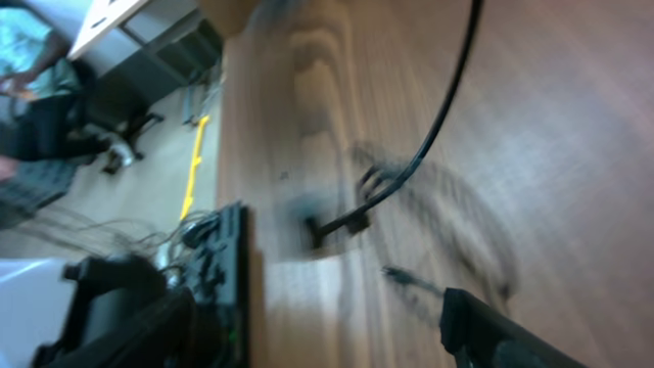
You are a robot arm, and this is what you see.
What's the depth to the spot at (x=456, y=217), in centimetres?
27.7 centimetres

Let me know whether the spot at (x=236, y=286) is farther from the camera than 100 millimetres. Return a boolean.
true

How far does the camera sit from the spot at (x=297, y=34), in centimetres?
52.2 centimetres

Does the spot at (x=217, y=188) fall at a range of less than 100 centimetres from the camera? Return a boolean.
true

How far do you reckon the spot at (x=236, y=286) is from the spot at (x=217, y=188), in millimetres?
166 millimetres

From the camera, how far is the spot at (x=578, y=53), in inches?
11.3 inches

